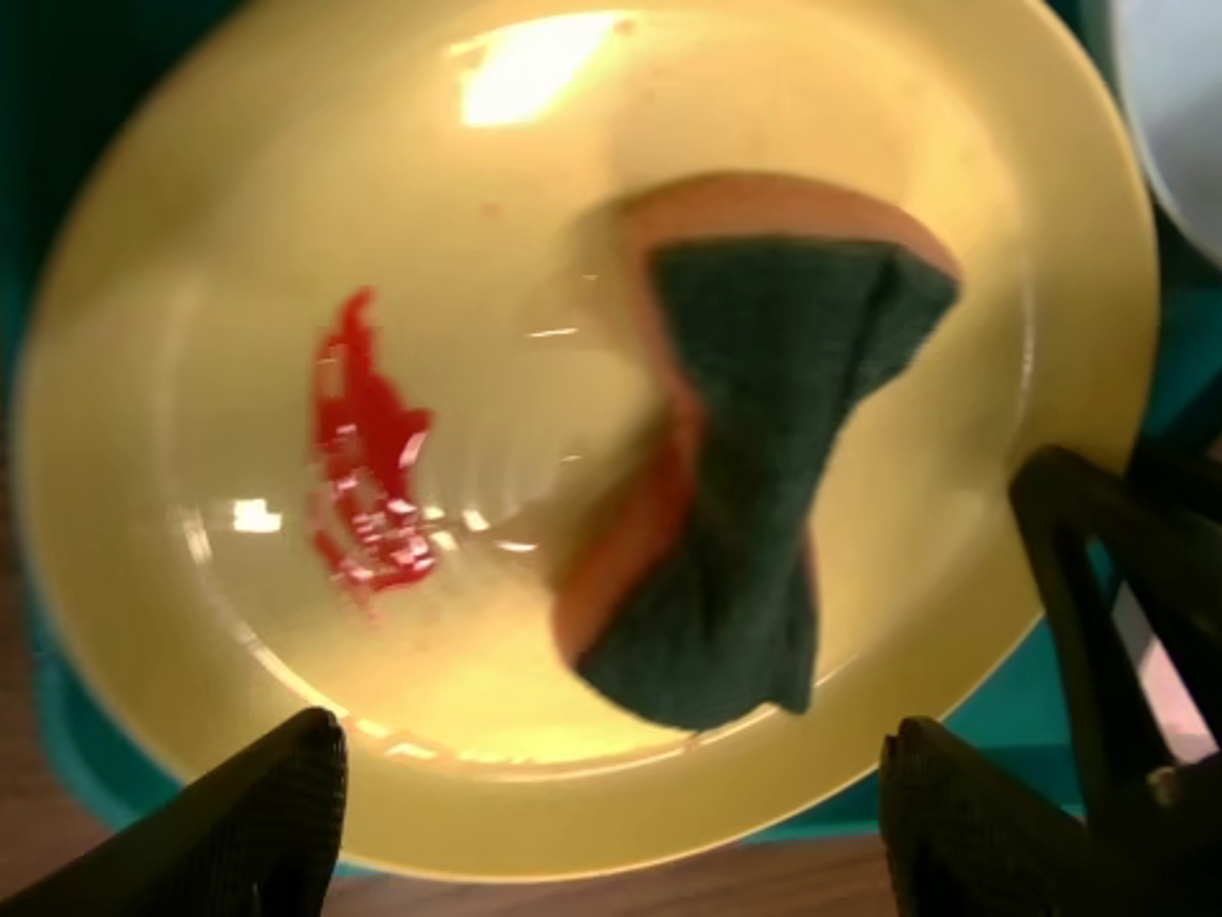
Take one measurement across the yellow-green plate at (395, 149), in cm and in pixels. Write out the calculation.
True size ≈ 18.3 cm
Edge pixels: (19, 440), (1129, 440)
Apparent size = 1129 - 19 = 1110 px
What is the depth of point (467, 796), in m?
0.179
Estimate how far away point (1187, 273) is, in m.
0.168
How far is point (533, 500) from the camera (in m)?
0.153
